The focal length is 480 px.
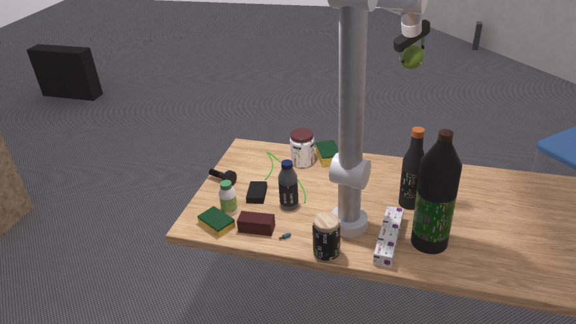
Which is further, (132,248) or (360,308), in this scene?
(132,248)

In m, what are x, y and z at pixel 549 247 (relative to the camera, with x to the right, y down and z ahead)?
(0.626, 0.205, 1.151)

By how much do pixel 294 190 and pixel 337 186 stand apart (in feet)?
0.55

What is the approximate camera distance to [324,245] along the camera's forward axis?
1.12 meters

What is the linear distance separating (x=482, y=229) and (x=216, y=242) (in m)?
0.67

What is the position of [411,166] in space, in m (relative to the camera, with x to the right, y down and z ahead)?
(0.312, 0.012, 1.217)

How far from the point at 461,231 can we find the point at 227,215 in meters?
0.60

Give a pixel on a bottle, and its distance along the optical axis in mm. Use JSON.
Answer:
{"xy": [411, 170], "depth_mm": 1221}

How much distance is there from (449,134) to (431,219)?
0.21m

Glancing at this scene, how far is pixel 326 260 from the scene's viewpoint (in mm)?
1141

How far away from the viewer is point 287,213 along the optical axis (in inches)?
51.36

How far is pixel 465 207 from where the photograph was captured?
4.230 feet

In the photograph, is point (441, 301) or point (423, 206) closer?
point (423, 206)

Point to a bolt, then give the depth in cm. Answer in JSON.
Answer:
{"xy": [225, 176], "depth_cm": 138.9}

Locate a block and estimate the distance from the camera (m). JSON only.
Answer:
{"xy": [256, 223], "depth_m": 1.216}

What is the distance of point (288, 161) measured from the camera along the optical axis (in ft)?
4.13

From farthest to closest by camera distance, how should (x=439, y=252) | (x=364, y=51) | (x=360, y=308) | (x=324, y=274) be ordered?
(x=324, y=274), (x=360, y=308), (x=439, y=252), (x=364, y=51)

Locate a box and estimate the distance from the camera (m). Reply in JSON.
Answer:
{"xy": [256, 192], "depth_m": 1.352}

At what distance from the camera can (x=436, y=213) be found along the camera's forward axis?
1.08 metres

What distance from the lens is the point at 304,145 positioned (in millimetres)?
1428

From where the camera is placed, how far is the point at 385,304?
2010mm
